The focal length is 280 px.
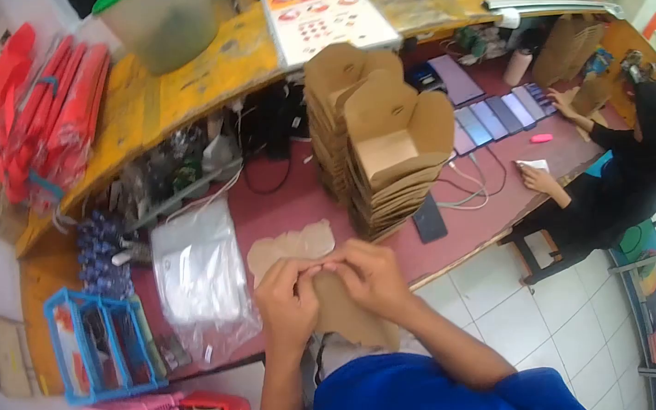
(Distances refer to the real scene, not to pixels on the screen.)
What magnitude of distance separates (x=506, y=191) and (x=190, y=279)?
96.9 cm

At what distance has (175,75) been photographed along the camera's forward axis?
0.497 metres

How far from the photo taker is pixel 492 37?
832 millimetres

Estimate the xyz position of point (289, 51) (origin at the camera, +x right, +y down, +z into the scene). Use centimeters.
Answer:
(-7.7, -27.4, 45.6)

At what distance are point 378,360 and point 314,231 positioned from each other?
1.360 ft

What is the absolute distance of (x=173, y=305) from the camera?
72.8 cm

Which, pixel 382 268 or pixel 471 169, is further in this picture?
pixel 471 169

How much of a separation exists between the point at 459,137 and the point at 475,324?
1.065 meters

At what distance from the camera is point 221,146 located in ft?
2.736

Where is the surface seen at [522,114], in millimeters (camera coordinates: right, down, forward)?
(676, -318, 789)

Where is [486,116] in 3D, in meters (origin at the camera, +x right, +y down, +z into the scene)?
(0.528, -0.299, 0.813)

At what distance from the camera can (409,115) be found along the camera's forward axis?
382 millimetres

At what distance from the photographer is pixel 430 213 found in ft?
2.430

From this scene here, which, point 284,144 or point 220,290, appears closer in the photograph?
point 220,290

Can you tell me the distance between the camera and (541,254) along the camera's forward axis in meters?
1.055

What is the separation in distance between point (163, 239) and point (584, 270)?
2135 millimetres

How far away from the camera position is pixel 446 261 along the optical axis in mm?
697

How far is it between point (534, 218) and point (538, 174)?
50.5cm

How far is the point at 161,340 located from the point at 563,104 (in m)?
1.652

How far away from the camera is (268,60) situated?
45.4 centimetres
